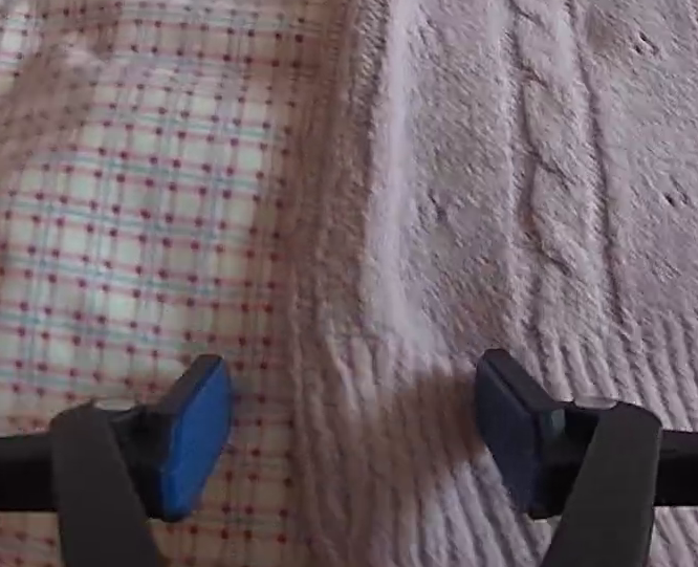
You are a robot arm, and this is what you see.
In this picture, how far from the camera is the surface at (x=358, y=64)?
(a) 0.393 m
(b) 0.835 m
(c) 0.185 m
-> (c)
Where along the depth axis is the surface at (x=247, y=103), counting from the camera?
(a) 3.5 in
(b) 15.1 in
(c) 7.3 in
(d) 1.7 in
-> (c)
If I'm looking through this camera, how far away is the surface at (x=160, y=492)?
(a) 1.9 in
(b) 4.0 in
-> (b)
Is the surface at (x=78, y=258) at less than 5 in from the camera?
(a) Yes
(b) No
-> (b)
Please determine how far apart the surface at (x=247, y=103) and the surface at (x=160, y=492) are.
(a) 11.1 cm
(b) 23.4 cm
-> (a)
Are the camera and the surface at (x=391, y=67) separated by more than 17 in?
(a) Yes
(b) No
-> (b)
